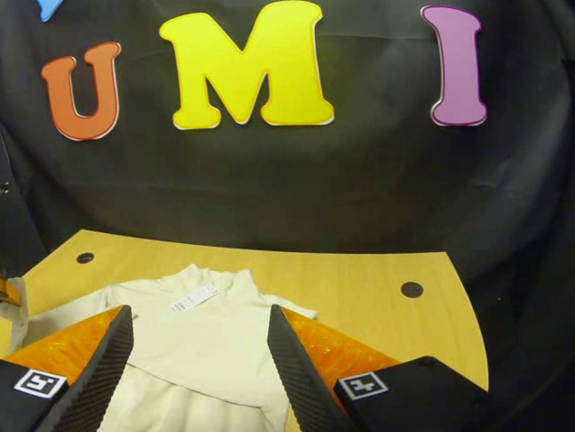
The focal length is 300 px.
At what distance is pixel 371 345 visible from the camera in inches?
18.84

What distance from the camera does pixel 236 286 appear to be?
0.63 m

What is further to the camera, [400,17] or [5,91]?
[5,91]

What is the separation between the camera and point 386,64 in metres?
0.49

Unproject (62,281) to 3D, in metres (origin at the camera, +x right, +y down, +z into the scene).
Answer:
(-0.573, 0.219, 0.578)

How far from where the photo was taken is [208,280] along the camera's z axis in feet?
2.08

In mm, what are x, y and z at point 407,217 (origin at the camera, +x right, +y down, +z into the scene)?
(303, 10, 680)

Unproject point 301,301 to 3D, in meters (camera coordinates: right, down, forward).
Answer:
(0.037, 0.204, 0.596)

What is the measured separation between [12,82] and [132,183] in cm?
63.9

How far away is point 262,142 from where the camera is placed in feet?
2.03

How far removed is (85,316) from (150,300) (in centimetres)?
15.6

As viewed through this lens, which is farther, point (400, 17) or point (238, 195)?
point (238, 195)

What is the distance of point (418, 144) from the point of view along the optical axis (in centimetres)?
57.3

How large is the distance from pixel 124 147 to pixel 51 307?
520mm

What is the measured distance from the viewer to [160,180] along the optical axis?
2.302ft

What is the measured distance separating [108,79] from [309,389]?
2.661 feet

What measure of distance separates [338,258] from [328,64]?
1.679 feet

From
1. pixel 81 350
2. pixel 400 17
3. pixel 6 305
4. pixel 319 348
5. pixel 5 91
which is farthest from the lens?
pixel 5 91

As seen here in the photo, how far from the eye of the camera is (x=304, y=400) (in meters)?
0.09

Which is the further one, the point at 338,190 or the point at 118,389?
the point at 338,190

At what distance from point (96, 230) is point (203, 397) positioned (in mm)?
765

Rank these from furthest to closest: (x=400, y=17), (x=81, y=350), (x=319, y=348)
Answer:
(x=400, y=17)
(x=319, y=348)
(x=81, y=350)

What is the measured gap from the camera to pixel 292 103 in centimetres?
56.1
